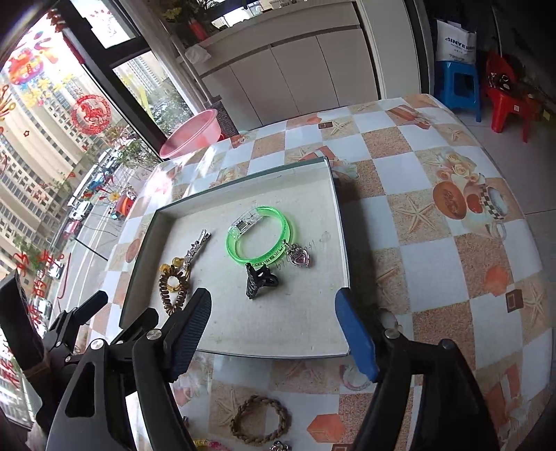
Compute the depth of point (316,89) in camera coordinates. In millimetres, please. It's about 1135 millimetres away.
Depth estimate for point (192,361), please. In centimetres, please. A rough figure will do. Depth: 20 centimetres.
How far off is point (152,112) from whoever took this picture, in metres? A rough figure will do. Estimated at 1.01 metres.
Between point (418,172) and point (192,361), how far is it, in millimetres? Just about 346 millimetres.
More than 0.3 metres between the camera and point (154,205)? yes
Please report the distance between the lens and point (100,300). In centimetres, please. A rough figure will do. 19 centimetres.
